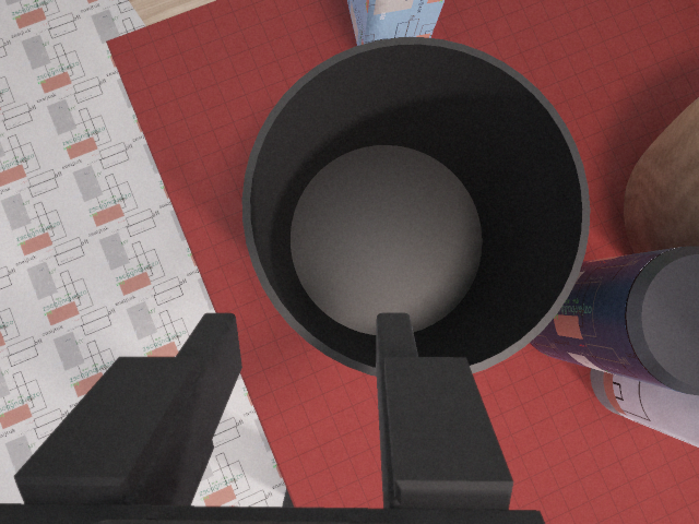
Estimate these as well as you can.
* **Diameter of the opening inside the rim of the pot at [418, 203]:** 147 millimeters
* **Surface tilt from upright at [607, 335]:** 0°
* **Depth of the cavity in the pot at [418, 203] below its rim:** 113 millimeters
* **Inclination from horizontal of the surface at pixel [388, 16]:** 90°
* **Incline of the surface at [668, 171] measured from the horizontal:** 81°
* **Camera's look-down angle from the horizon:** 85°
